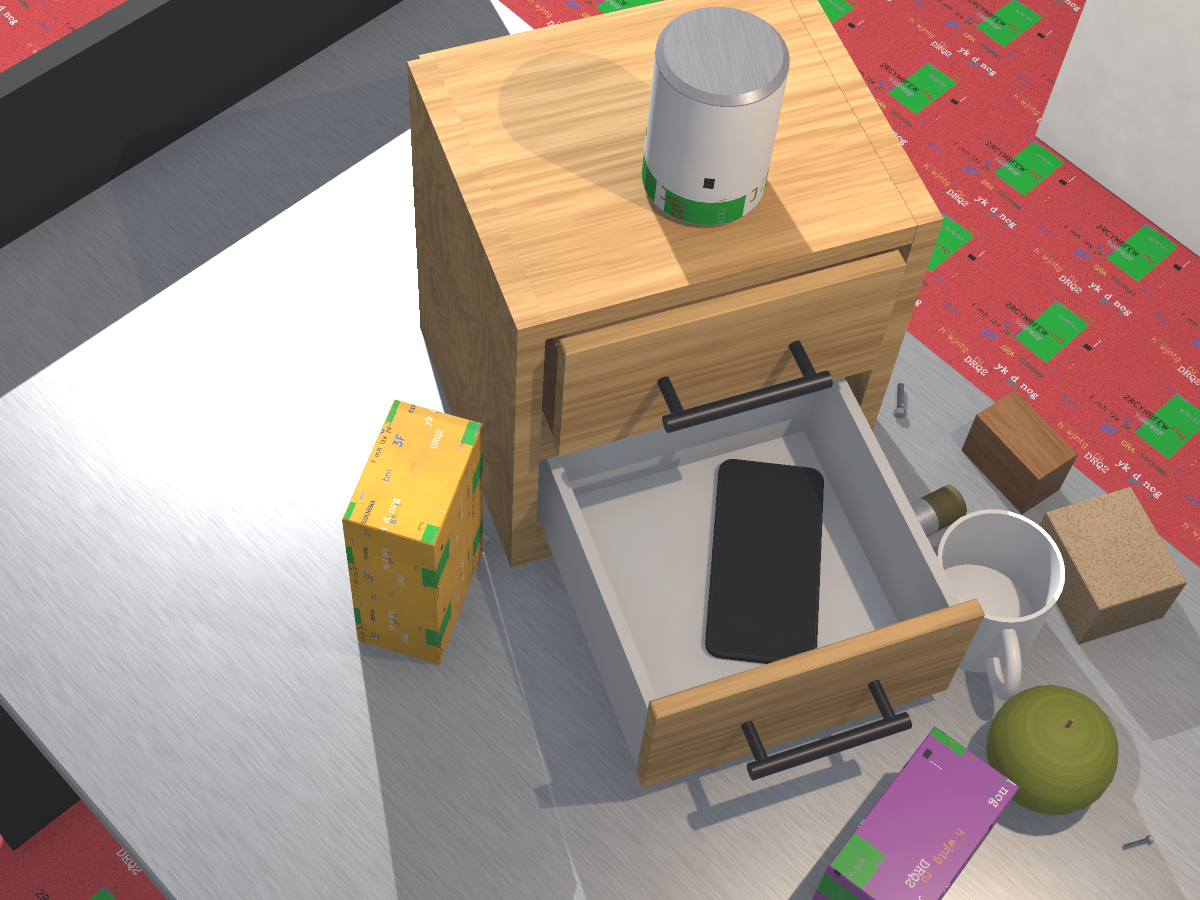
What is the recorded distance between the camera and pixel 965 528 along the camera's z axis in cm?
123.5

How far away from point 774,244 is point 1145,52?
1.588 m

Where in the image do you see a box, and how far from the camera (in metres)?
(415, 530), 1.092 metres

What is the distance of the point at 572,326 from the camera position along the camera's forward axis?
1047mm

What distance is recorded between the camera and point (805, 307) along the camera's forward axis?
3.596ft

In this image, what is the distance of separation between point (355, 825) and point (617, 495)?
0.290m

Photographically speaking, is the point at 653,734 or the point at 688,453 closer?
the point at 653,734

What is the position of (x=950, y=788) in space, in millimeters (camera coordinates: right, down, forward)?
(214, 207, 1120)

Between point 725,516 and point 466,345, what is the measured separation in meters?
0.219

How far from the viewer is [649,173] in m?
1.067

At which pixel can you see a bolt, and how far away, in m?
(900, 402), 1.352 m

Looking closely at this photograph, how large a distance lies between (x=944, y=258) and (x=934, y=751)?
156.0cm

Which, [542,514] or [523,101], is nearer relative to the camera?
[523,101]

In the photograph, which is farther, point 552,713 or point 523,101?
point 552,713

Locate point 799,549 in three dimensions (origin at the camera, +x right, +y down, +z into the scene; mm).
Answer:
(137, 68, 1257)

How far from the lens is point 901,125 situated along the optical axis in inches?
107.30

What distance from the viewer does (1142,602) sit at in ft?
4.046

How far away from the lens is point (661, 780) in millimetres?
1167

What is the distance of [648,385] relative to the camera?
3.632 ft
